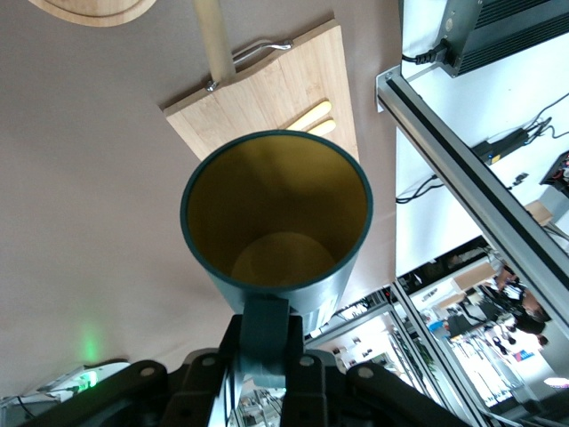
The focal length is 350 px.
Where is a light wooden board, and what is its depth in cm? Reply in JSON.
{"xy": [268, 95], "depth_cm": 45.3}
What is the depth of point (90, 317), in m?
0.759
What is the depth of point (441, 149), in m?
0.452
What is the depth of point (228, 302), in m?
0.157
